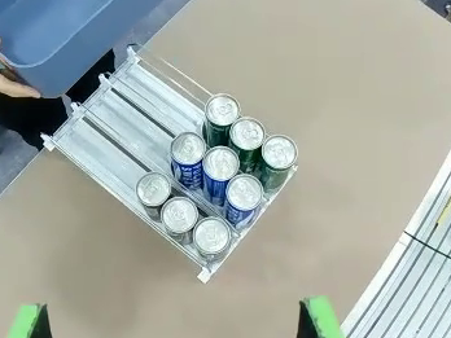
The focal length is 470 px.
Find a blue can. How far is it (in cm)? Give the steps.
Pixel: (244, 193)
Edges: (227, 200), (261, 203)
Size in pixels = √((261 - 227)² + (203 - 200)²) = 34 px
Physical size ≈ 4.6 cm
Distance from the camera = focal length × physical size / size in pixels = 470 × 4.6 / 34 = 63.6 cm
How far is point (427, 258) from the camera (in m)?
0.848
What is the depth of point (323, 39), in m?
0.870
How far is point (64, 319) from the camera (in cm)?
72.4
